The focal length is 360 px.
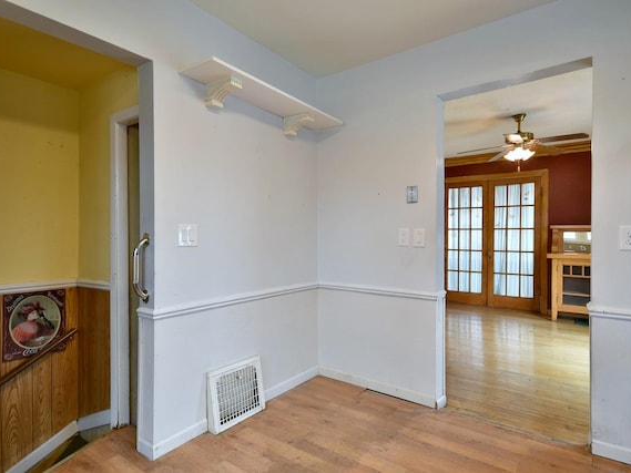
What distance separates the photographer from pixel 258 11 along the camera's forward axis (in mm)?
2121

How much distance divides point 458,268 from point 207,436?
17.2ft

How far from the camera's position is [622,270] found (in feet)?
5.92

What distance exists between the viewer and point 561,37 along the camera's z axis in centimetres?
196

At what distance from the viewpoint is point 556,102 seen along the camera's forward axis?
11.4 feet

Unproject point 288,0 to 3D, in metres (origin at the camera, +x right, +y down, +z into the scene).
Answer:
(-0.15, -1.33, 2.01)

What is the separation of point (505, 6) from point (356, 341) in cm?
241

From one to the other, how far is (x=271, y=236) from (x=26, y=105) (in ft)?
6.68

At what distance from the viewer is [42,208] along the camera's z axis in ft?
8.99

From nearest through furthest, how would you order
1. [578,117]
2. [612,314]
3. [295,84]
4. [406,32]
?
[612,314], [406,32], [295,84], [578,117]

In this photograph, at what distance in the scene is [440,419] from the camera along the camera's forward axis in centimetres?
228

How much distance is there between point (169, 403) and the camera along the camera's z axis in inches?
77.7

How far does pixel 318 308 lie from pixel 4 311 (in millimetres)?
2231

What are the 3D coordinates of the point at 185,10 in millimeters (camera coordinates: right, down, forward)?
(-733, -1279, 2042)

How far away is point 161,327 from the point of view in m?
1.93

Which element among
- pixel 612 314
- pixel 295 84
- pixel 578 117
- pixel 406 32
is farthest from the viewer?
pixel 578 117

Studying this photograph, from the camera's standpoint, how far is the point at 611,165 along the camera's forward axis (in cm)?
183

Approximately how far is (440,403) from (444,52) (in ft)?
7.82

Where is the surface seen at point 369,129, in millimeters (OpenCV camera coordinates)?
(416, -820, 2715)

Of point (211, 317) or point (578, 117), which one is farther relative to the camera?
point (578, 117)

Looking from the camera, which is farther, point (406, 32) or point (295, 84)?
point (295, 84)

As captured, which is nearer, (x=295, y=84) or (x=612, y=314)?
(x=612, y=314)

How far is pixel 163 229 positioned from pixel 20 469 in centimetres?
217
